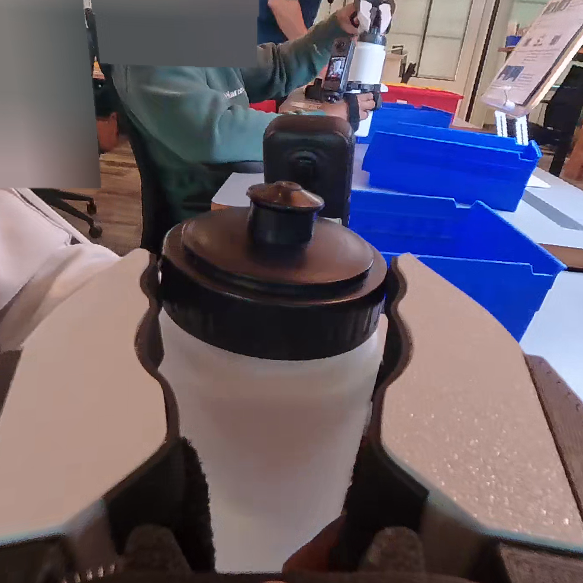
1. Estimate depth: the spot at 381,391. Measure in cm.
8.4 centimeters
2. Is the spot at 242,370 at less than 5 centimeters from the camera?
no
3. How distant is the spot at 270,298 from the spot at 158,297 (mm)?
29 millimeters
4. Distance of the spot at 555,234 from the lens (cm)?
76.4 centimeters
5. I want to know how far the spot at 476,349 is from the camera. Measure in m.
0.093 meters
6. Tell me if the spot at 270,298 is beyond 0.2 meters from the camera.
no
